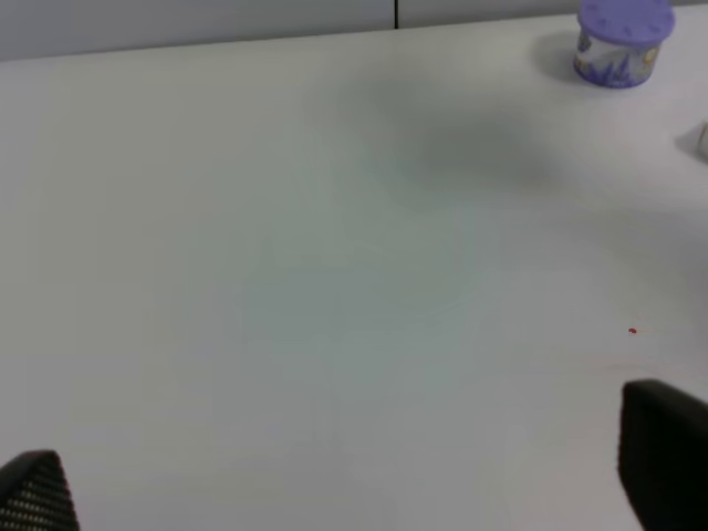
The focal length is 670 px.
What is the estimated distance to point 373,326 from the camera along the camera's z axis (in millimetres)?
410

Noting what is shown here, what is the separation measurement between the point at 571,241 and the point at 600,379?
0.11 m

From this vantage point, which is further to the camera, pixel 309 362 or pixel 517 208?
pixel 517 208

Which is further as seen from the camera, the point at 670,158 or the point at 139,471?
the point at 670,158

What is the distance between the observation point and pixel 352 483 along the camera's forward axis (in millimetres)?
345

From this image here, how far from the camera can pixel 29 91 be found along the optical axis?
1.921 feet

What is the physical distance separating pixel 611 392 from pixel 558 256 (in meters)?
0.10

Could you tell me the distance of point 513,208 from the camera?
47.7 centimetres

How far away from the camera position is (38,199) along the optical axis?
1.605ft

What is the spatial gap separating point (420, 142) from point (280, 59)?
0.570 feet

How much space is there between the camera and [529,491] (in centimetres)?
34.3

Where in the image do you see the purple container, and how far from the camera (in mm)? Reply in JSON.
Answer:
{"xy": [625, 42], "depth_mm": 540}

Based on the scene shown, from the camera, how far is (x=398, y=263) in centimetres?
44.4

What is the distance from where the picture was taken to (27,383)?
38.7 cm

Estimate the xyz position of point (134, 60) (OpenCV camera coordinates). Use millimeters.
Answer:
(-200, -184, 620)

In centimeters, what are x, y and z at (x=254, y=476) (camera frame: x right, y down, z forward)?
(-5.0, 11.0, 34.7)

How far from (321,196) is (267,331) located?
125 mm

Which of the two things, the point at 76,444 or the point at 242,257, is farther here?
the point at 242,257
